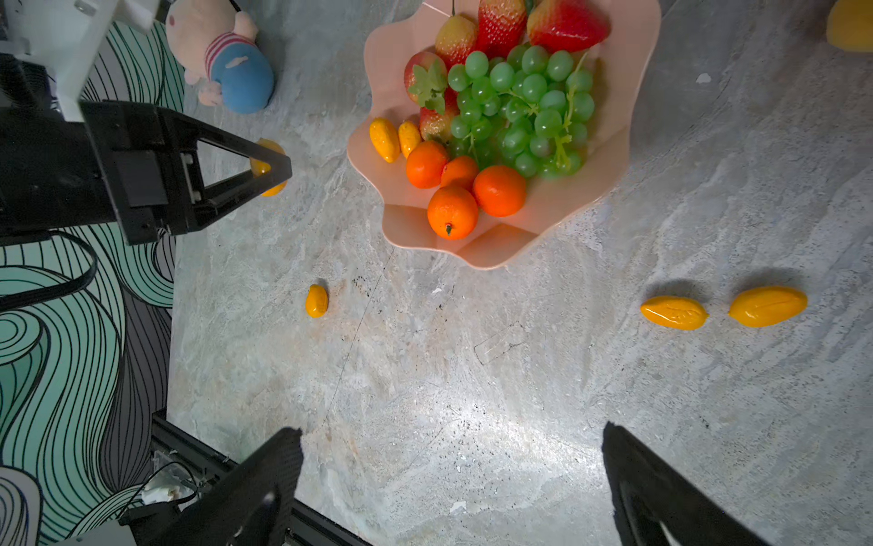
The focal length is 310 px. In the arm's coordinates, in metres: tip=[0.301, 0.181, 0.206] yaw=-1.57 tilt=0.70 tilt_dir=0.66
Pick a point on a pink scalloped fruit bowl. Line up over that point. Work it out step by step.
Pink scalloped fruit bowl: pixel (500, 246)
Spot straight below the gripper: (549, 343)
Offset right in the picture ≈ -0.026 m
Offset up in the picture ≈ 0.076 m
Picture right, in the arm's axes = (cos(yaw), sin(yaw)) = (cos(-1.57), sin(-1.57)) = (0.001, -1.000)
Picture up, in the arm's axes = (-sin(yaw), cos(yaw)) = (1.000, 0.001)
Move = offset right * picture right + offset up * picture up = -0.026 * (0.001, -1.000) + 0.076 * (1.000, 0.001) = (0.076, 0.026) m
New position = tip + move = (0.301, 0.181) + (0.076, 0.026) = (0.377, 0.207) m
Distance to move = sqrt(0.076^2 + 0.026^2) = 0.080 m
Lined up already (within 0.02 m)? 0.080 >= 0.02, so no
